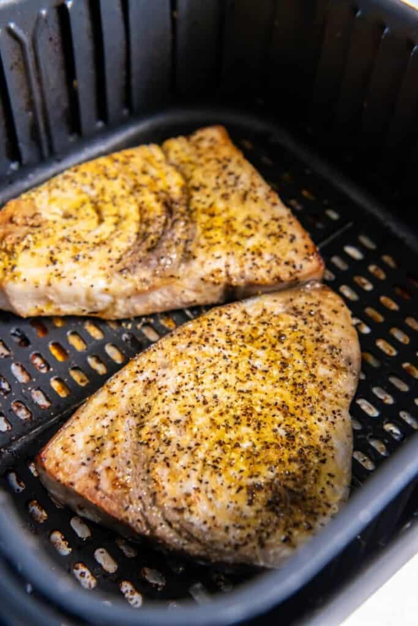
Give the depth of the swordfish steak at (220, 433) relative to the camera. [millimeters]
443 mm
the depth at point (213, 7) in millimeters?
565 mm
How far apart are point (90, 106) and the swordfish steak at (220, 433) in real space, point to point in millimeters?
203 mm
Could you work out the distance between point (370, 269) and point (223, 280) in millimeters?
81 mm
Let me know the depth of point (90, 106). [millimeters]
560 mm
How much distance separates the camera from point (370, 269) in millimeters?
537 mm
